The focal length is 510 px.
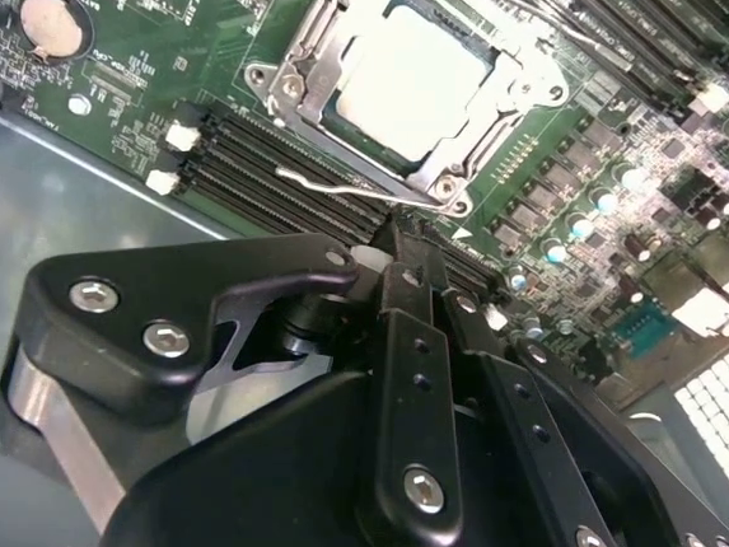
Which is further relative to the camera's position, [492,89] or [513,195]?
[513,195]

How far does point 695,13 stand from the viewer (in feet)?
0.543

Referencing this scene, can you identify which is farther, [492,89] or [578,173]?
[578,173]

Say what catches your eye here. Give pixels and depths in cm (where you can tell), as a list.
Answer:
- thin wire locking lever [332, 188]
- silver cpu cover [526, 85]: 17.7 cm

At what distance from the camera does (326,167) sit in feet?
0.661

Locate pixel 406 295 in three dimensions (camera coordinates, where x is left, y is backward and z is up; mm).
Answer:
(-9, -113, -5)

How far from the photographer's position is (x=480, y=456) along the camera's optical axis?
82mm

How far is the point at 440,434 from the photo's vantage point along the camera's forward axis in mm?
73

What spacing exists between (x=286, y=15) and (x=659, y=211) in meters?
0.166

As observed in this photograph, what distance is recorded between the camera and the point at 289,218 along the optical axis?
0.212m

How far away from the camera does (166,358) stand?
6.8 centimetres

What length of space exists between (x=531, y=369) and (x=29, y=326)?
0.304 feet

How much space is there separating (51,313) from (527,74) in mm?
167

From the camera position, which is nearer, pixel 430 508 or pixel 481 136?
pixel 430 508

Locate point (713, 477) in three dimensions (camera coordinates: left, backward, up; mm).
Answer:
(-129, -183, -76)

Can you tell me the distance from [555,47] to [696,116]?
0.053 meters

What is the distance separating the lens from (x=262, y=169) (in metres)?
0.198

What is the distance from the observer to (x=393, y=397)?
76 mm
